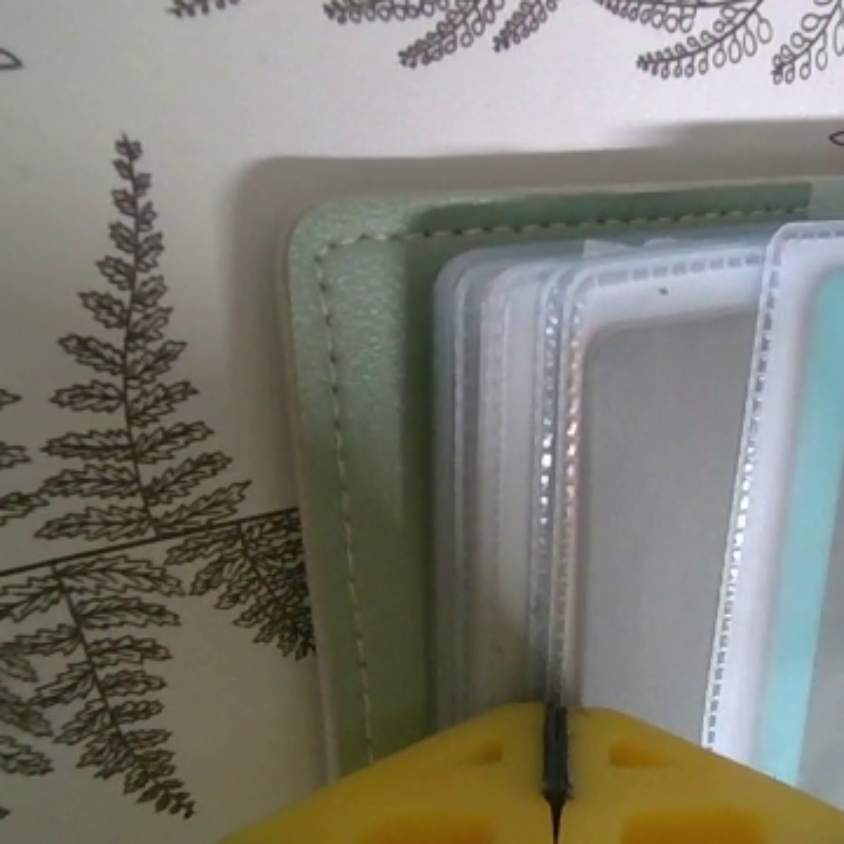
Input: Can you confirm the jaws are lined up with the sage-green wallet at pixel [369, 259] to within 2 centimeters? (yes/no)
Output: no
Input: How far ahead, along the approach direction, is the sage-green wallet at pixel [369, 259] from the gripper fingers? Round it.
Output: 1 centimeter
